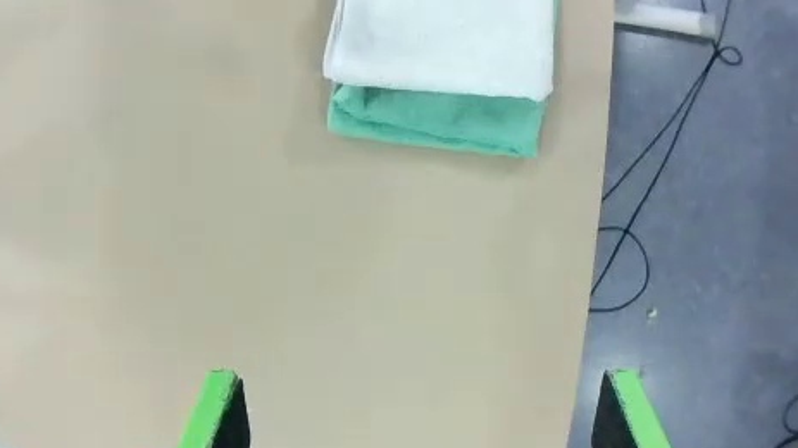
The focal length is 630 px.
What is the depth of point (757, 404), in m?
1.346
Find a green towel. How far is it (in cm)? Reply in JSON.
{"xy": [498, 126], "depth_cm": 48.4}
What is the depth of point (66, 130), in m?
0.535
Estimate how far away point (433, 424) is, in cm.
50.6
